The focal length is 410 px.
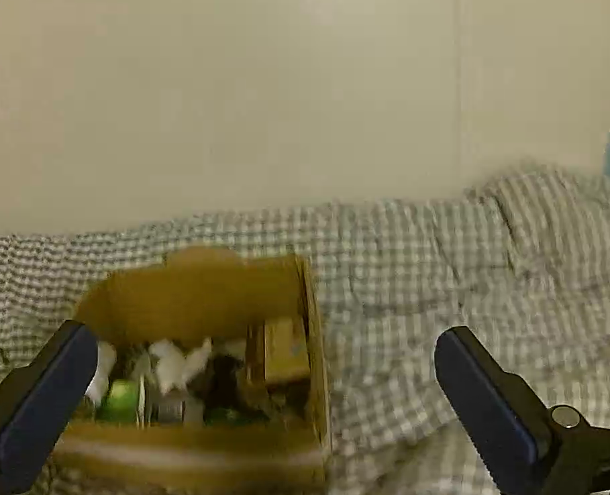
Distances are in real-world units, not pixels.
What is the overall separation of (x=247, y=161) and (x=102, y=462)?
0.419 metres

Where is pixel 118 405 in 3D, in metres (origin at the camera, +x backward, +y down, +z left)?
(-0.376, 0.171, 0.190)

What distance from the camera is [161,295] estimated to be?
0.446 m

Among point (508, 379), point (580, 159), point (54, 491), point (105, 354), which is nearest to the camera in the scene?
point (508, 379)

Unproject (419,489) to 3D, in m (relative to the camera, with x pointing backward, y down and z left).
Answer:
(-0.284, 0.199, -0.096)

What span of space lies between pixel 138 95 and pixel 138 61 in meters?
0.048

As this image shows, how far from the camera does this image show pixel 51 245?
0.584 m

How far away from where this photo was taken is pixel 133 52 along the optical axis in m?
0.451

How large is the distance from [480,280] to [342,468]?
11.88 inches

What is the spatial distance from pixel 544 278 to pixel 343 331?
0.289 m

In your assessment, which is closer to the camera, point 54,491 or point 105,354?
point 54,491

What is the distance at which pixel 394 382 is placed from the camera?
1.352 feet

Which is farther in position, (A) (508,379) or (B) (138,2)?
(B) (138,2)

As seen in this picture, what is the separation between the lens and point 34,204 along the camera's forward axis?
562mm

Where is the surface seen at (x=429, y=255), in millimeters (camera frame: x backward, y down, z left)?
(-525, 13, -164)

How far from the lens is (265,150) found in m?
0.546

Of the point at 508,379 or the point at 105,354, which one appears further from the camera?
the point at 105,354

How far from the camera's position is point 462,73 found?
0.488 m

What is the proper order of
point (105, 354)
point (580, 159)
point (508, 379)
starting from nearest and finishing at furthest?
1. point (508, 379)
2. point (105, 354)
3. point (580, 159)

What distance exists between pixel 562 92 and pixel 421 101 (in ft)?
0.784

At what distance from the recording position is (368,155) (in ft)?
1.813

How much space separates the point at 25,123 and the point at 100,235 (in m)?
0.217

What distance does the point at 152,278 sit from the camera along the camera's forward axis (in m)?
0.435
